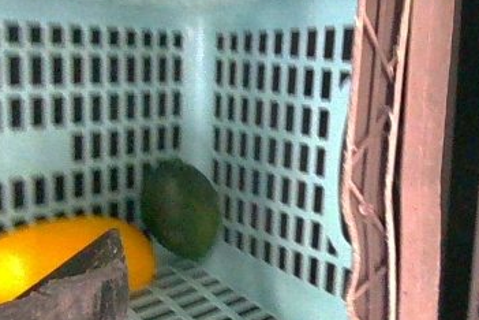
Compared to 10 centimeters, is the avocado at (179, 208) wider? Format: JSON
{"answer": false}
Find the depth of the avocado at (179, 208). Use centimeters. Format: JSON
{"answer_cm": 40.2}
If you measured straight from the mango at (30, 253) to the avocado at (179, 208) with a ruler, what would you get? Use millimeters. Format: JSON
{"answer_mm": 103}
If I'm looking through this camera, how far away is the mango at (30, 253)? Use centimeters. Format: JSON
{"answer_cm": 34.5}
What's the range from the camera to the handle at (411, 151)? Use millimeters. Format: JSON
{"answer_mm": 140}
